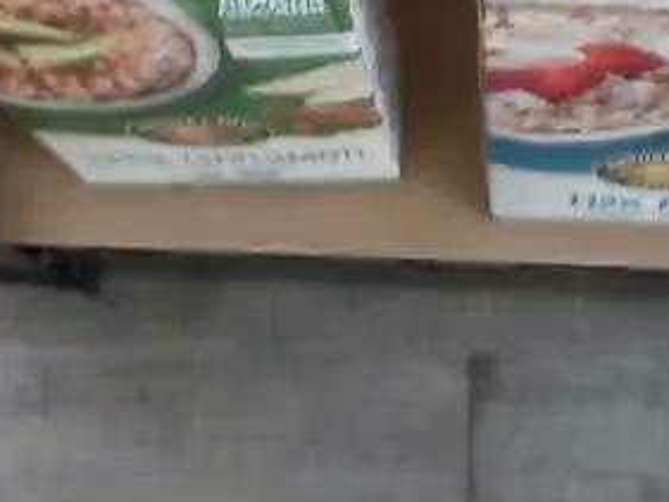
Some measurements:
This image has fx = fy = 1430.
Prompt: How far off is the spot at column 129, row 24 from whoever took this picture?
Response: 40.4 cm

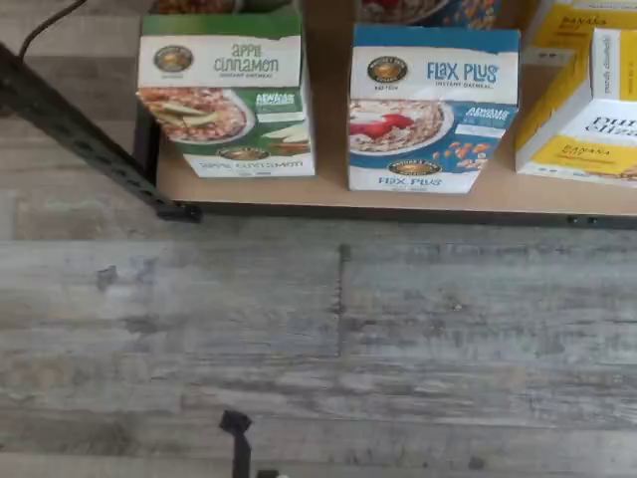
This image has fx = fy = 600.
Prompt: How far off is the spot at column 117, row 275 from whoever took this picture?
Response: 71.9 cm

